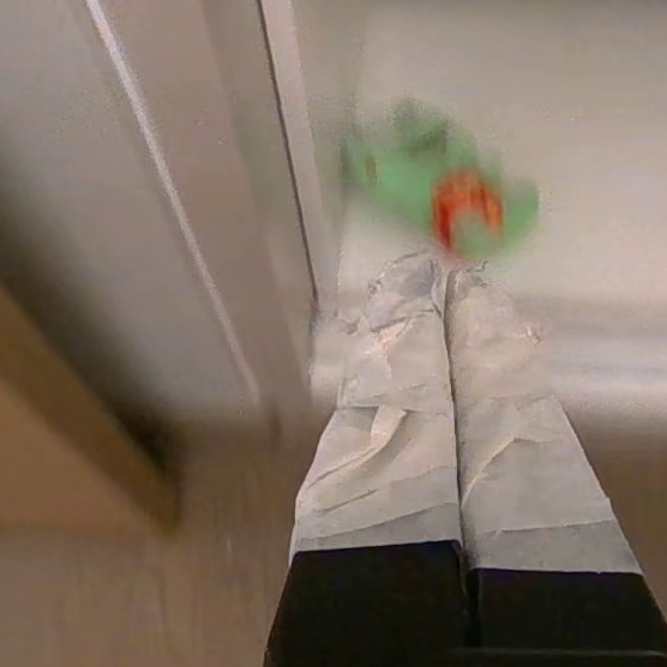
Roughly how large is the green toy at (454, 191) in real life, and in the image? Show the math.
True span ≈ 17.5 cm
Edge pixels: (373, 128), (516, 240)
Apparent span = √((516 − 373)² + (240 − 128)²) = 182 px
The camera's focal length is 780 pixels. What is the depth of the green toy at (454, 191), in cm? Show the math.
Distance = focal length × true span / apparent span = 780 × 17.5 / 182 = 75.0 cm
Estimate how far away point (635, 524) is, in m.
0.717
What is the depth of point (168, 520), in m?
0.711
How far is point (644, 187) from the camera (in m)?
0.803
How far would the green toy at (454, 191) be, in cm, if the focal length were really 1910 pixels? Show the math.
Distance = focal length × true span / apparent span = 1910 × 17.5 / 182 = 183.7 cm
